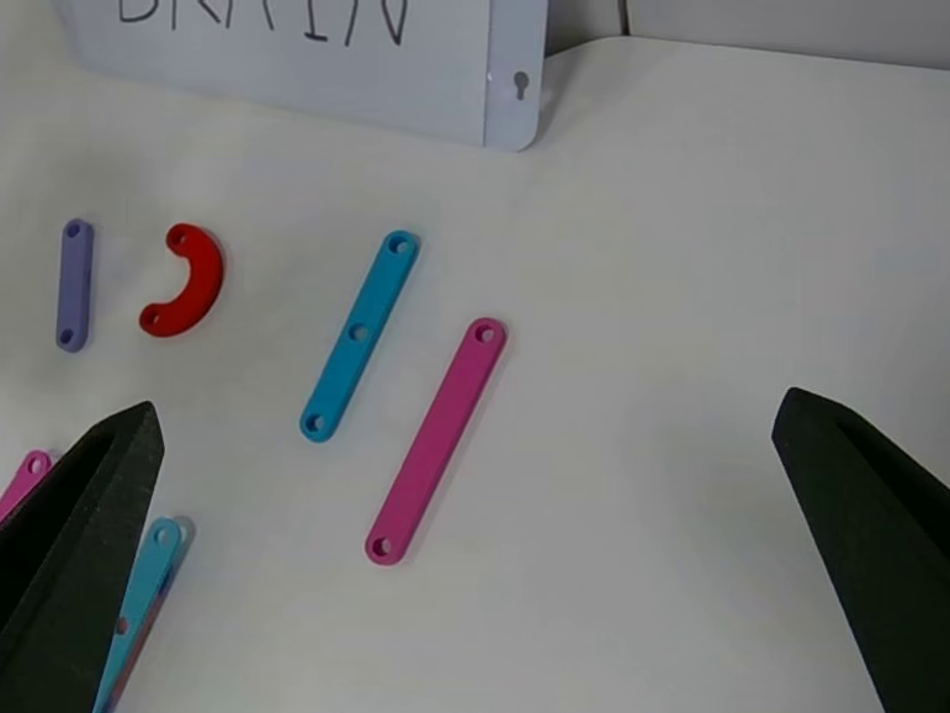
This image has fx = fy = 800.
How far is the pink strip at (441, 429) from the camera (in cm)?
38.8
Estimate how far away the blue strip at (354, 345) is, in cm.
41.9
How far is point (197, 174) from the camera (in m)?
0.486
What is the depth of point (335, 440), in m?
0.410
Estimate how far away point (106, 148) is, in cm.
51.9
